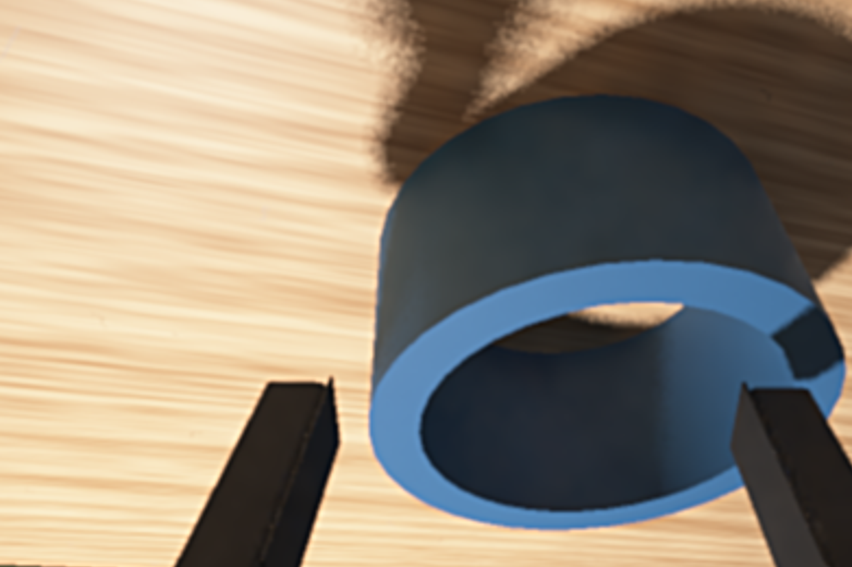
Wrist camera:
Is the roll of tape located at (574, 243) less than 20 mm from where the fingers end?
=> No.
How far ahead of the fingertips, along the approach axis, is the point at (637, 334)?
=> Approximately 67 mm.
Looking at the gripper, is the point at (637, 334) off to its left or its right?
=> Pretty sure it's right.
